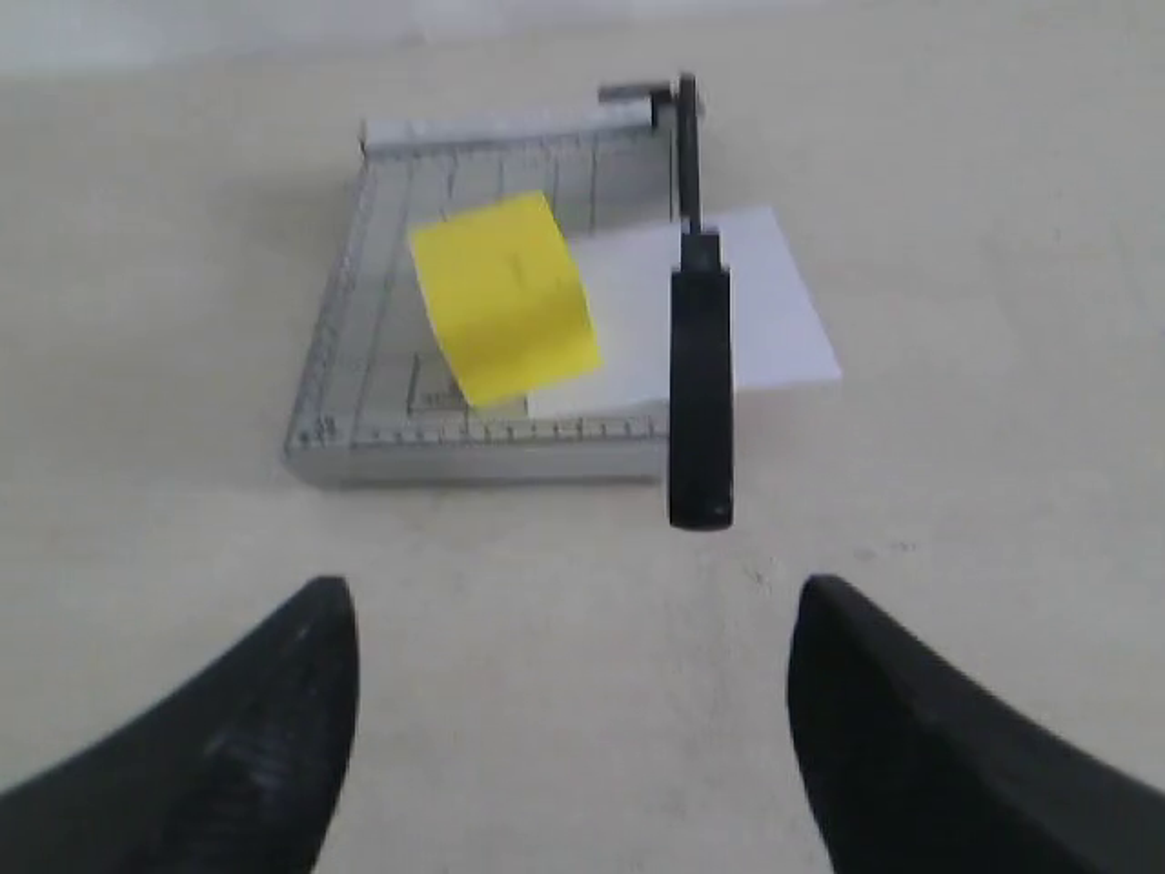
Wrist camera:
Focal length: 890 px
<question>Estimate the distance from the camera to the paper at (503, 292). I need it in cm.</question>
<answer>Roughly 34.3 cm.</answer>
<question>Is the paper at (503, 292)'s width bigger than 10 cm?</question>
<answer>no</answer>
